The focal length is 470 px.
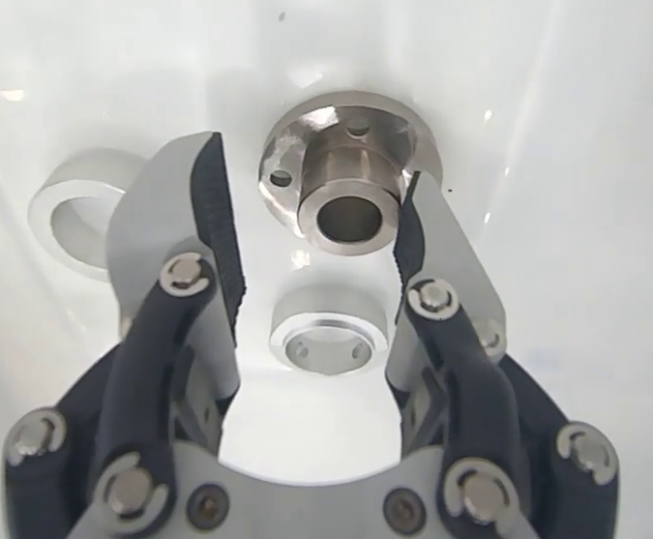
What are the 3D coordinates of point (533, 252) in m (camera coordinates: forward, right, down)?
(0.174, 0.076, -0.007)

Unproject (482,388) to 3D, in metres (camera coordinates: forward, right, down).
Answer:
(0.079, 0.025, 0.019)

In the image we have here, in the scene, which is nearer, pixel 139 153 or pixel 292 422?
pixel 139 153

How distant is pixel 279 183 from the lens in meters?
0.137

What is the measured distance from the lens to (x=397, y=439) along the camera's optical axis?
299 millimetres

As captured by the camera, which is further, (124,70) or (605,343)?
(605,343)

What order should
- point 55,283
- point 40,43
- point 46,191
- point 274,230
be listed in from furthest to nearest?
point 55,283 → point 274,230 → point 46,191 → point 40,43

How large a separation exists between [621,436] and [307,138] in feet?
0.947

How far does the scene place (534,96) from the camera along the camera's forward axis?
0.413 ft

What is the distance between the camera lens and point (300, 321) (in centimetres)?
18.8

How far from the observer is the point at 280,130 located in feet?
0.424

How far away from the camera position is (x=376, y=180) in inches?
4.74

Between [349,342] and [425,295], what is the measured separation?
12.2 cm

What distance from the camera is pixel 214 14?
0.358ft

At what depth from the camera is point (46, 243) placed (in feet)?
0.502

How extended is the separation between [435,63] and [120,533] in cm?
11.9

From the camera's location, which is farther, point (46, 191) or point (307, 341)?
point (307, 341)

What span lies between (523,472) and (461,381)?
0.048 feet

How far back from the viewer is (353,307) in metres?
0.188

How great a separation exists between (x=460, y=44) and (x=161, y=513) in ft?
0.387

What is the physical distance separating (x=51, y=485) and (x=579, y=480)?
0.255ft

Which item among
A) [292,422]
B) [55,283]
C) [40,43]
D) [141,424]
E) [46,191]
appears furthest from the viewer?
[292,422]

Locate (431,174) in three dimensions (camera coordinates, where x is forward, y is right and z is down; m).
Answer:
(0.137, 0.032, -0.028)
